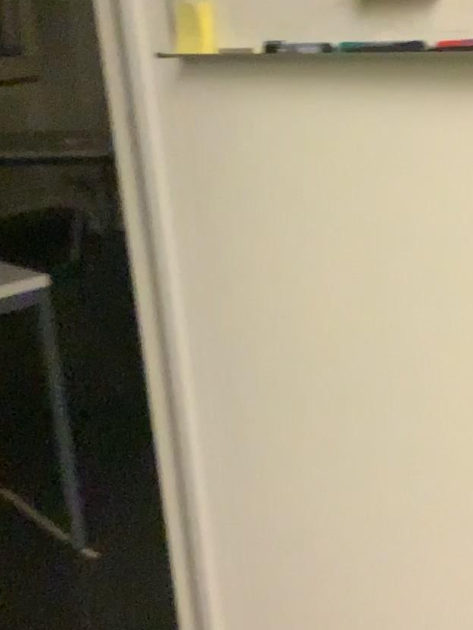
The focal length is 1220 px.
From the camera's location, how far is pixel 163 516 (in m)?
2.22

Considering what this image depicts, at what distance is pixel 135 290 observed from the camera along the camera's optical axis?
210cm

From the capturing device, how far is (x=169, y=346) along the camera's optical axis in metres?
2.09

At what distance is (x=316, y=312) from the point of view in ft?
5.69

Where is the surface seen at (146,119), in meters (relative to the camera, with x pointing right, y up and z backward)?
(-0.14, 0.31, -1.93)

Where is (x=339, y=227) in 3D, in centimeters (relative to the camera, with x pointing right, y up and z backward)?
(14, 12, -164)

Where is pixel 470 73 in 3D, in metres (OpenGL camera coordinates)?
(0.27, 0.28, -1.37)

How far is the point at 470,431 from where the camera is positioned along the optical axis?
1517 mm

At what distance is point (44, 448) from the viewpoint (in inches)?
147

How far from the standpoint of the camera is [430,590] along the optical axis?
1672 millimetres

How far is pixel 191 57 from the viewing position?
71.8 inches

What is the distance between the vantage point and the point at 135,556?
308 cm
